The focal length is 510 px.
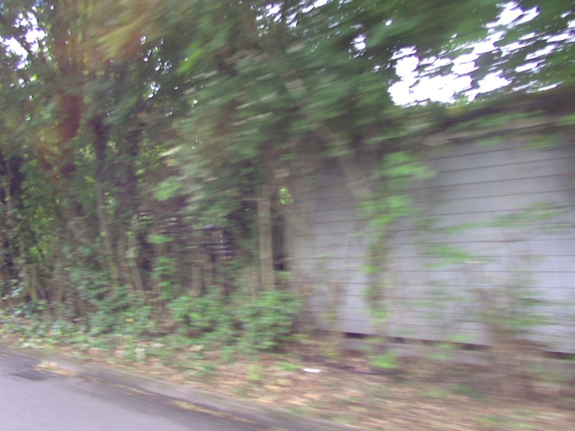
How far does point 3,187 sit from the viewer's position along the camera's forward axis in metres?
8.44

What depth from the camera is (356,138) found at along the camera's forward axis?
4.43 meters

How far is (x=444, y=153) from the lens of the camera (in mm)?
4729

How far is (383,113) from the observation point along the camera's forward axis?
447cm

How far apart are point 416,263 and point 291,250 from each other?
1377 mm

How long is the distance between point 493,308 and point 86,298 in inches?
234

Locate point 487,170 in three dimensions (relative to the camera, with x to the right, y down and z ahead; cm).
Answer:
(179, -39, 491)

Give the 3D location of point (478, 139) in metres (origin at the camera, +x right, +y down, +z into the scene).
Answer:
(1.71, -0.66, 4.91)

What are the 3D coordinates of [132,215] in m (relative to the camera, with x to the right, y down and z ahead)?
(-2.08, -0.01, 6.62)

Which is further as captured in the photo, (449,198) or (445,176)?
(445,176)

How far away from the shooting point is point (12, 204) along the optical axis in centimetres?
811

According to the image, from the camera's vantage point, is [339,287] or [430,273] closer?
[430,273]

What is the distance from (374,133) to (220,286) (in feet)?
8.65

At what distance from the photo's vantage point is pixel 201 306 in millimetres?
5655

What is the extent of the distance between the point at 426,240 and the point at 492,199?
107cm

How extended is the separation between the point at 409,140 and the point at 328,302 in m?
1.66

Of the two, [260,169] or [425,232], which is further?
[260,169]

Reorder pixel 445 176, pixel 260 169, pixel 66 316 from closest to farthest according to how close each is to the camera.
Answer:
1. pixel 445 176
2. pixel 260 169
3. pixel 66 316

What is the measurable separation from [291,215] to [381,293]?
5.13 feet

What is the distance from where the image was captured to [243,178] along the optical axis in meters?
5.26

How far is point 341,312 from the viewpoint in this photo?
5576 mm

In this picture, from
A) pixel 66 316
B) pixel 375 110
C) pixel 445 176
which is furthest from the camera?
pixel 66 316

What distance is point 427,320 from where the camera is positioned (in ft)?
16.7
